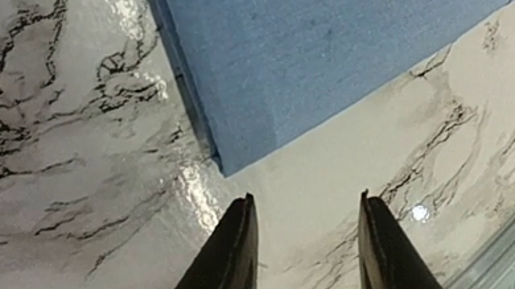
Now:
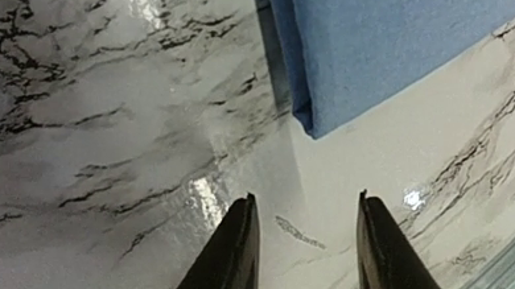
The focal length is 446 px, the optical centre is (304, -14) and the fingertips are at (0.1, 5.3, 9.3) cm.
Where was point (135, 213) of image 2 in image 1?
[95, 238]
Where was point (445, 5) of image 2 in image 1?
[329, 65]
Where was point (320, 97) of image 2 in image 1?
[222, 146]
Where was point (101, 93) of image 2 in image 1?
[58, 147]
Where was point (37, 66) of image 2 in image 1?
[9, 129]
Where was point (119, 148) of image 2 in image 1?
[77, 188]
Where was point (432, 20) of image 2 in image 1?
[317, 78]
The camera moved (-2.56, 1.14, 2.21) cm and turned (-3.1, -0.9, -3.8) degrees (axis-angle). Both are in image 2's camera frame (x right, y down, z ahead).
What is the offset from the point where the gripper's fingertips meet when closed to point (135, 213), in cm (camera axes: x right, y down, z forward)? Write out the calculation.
Match in image 1: (95, 238)
Lens distortion: too large to triangulate
Estimated depth ~ 9.4 cm
Right of the camera ~ -4.1 cm
Down from the camera ~ 5.5 cm
Offset = (right, down, depth) - fingertips = (-4.1, 5.5, 9.4) - (0.1, 5.3, 9.3) = (-4.2, 0.2, 0.1) cm
Would the fingertips close on that exact spot? maybe
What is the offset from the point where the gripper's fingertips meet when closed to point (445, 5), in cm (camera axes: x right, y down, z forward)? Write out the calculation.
Match in image 1: (329, 65)
Lens distortion: small
Corrected for the turn = (329, 65) rotated by (3.1, 0.9, 3.8) degrees = (331, 42)
Shift in x = 331 - 445 = -114 px
Pixels from centre = 331 - 304 = 27 px
Depth = (focal length * move right - pixels from centre * move ahead) / shift = (446 * (-2.56) - 27 * 2.21) / (-114) = (-1141.76 - 59.67) / (-114) = -1201.43 / (-114) = 10.5 cm
Right of the camera ~ 3.5 cm
Down from the camera ~ 0.5 cm
Offset = (right, down, depth) - fingertips = (3.5, 0.5, 10.5) - (0.1, 5.3, 9.3) = (3.4, -4.8, 1.2) cm
Would the fingertips close on that exact spot? no
